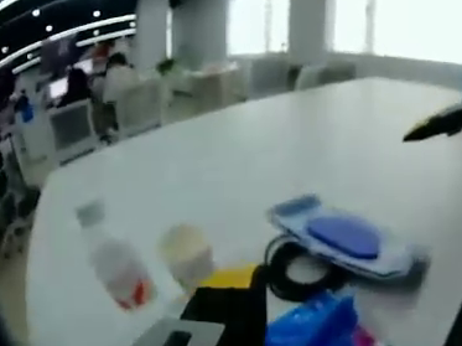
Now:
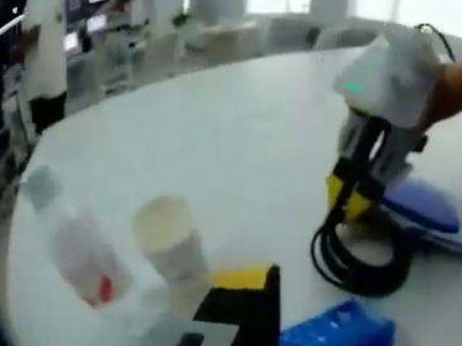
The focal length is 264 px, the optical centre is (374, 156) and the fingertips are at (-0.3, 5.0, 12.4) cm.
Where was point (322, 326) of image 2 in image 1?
[303, 311]
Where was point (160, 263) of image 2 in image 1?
[181, 275]
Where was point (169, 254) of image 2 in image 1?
[189, 268]
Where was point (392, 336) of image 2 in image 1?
[355, 310]
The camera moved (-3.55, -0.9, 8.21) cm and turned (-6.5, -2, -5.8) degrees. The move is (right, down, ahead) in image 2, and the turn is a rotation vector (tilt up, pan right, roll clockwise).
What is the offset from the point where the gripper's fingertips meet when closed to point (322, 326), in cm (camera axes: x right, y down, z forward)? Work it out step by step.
Same point in image 1: (303, 311)
Lens distortion: significant, but it mostly cancels in the depth
Corrected for the turn = (303, 311) rotated by (6.5, 2, 5.8) degrees = (304, 265)
Disparity in y = 265 - 326 = -61 px
Pixels from centre = 265 - 156 = 109 px
Depth = (focal length × move down - pixels from centre × move ahead) / disparity = (264 × (-0.9) - 109 × 8.21) / (-61) = (-237.6 - 894.89) / (-61) = -1132.49 / (-61) = 18.6 cm
Right of the camera ≈ -4.4 cm
Down from the camera ≈ 14.4 cm
From the fingertips = (right, down, depth) - fingertips = (-4.4, 14.4, 18.6) - (-0.3, 5.0, 12.4) = (-4.1, 9.4, 6.2) cm
Between the fingers? no
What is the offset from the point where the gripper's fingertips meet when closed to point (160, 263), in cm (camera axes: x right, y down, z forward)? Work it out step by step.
Same point in image 1: (181, 275)
Lens distortion: too large to triangulate
Estimated depth ≈ 14.4 cm
Right of the camera ≈ -17.1 cm
Down from the camera ≈ 8.5 cm
From the fingertips = (right, down, depth) - fingertips = (-17.1, 8.5, 14.4) - (-0.3, 5.0, 12.4) = (-16.8, 3.5, 2.0) cm
Between the fingers? no
